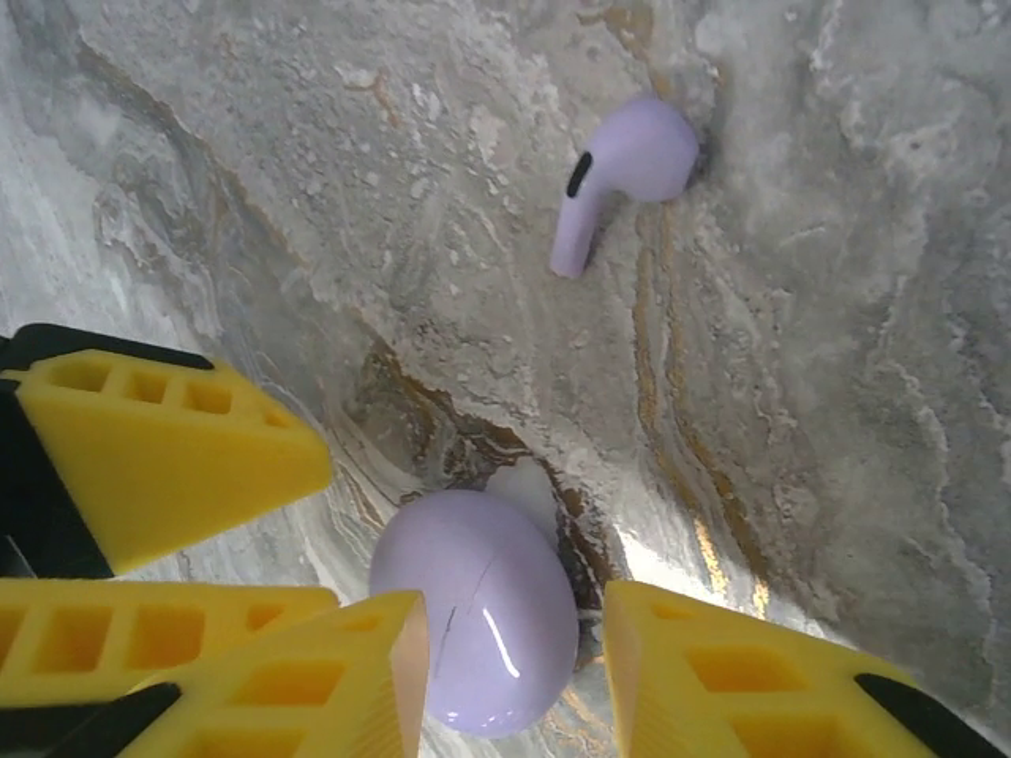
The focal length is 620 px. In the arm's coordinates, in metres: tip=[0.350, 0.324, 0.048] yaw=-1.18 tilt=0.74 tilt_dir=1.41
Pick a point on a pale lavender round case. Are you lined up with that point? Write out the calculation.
Pale lavender round case: pixel (490, 575)
Where the gripper would land, going straight down: (612, 553)
Gap right in the image ≈ -0.015 m
Gap up in the image ≈ -0.002 m
Image right, in the arm's axes = (cos(yaw), sin(yaw)) = (cos(-1.18), sin(-1.18)) = (0.381, -0.925)
Image up, in the arm's axes = (-sin(yaw), cos(yaw)) = (0.925, 0.381)
Move = gap right × image right + gap up × image up = -0.015 × (0.381, -0.925) + (-0.002) × (0.925, 0.381) = (-0.008, 0.013) m
New position = tip + move = (0.350, 0.324) + (-0.008, 0.013) = (0.342, 0.337) m
Distance to move = √((-0.008)² + 0.013²) = 0.015 m
Lined up (within 0.02 m)? 0.015 < 0.02, so yes
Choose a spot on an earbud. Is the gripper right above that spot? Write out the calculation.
Earbud: pixel (640, 153)
Where the gripper would land, going straight down: (612, 553)
Gap right in the image ≈ 0.013 m
Gap up in the image ≈ 0.069 m
Image right, in the arm's axes = (cos(yaw), sin(yaw)) = (cos(-1.18), sin(-1.18)) = (0.381, -0.925)
Image up, in the arm's axes = (-sin(yaw), cos(yaw)) = (0.925, 0.381)
Move = gap right × image right + gap up × image up = 0.013 × (0.381, -0.925) + 0.069 × (0.925, 0.381) = (0.069, 0.014) m
New position = tip + move = (0.350, 0.324) + (0.069, 0.014) = (0.419, 0.338) m
Distance to move = √(0.069² + 0.014²) = 0.070 m
Lined up (within 0.02 m)? 0.070 ≥ 0.02, so no
